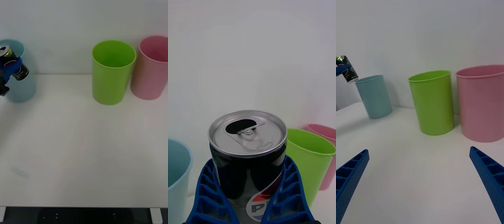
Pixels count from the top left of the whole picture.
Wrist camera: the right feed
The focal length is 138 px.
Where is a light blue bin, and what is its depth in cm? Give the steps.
Location: (374, 96)
Edge pixels: (362, 100), (387, 93)
Size in the image = √((387 - 362)² + (100 - 93)²) = 26 px
Real size ≈ 14.1 cm
Depth = focal length · real size / size in the image = 138 · 14.1 / 26 = 74.8 cm
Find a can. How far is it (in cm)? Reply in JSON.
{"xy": [350, 74], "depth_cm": 52.5}
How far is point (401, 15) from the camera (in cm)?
53.9
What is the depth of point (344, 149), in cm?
55.0
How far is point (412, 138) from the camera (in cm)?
54.0
